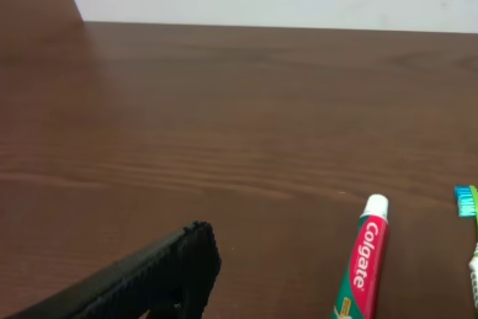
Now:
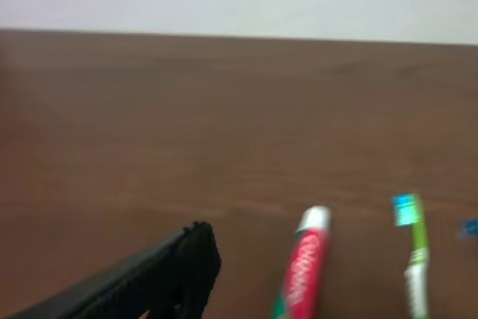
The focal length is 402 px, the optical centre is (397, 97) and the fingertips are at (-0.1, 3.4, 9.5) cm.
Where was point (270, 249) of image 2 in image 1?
[334, 233]
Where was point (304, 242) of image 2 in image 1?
[367, 228]
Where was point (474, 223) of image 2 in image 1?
out of view
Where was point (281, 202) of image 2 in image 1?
[342, 189]
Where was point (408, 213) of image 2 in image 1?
[470, 204]
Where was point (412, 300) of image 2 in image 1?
[475, 292]
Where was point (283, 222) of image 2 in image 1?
[345, 208]
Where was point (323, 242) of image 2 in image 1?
[382, 230]
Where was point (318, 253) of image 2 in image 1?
[377, 240]
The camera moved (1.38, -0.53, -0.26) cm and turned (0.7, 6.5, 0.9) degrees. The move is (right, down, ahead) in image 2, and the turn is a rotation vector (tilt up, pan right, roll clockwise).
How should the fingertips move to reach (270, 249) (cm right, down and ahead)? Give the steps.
In image 1: (334, 233)
Lens distortion: small
Without the rotation = (334, 233) rotated by (-0.7, -6.5, -0.9) degrees = (288, 243)
Disparity in x = 288 − 270 = 18 px
Pixels from centre = 288 − 397 = -109 px
Depth = (focal length × move right − pixels from centre × move ahead) / disparity = (402 × 1.38 − (-109) × (-0.26)) / 18 = (554.76 − 28.34) / 18 = 526.42 / 18 = 29.2 cm
Right of the camera = (x − centre x) × depth / focal length = (270 − 397) × 29.2 / 402 = -9.2 cm
Down from the camera = (y − centre y) × depth / focal length = (249 − 97) × 29.2 / 402 = 11.0 cm
From the fingertips = (right, down, depth) − fingertips = (-9.2, 11.0, 29.2) − (-0.1, 3.4, 9.5) = (-9.1, 7.6, 19.7) cm
Between the fingers? no
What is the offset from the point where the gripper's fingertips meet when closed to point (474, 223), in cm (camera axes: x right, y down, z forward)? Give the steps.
In image 1: out of view, so can't triangulate
Depth by eye ≈ 31.2 cm
Right of the camera = (x − centre x) × depth / focal length = (474 − 397) × 31.2 / 402 = 6.0 cm
Down from the camera = (y − centre y) × depth / focal length = (223 − 97) × 31.2 / 402 = 9.8 cm
From the fingertips = (right, down, depth) − fingertips = (6.0, 9.8, 31.2) − (-0.1, 3.4, 9.5) = (6.1, 6.4, 21.7) cm
Between the fingers? no
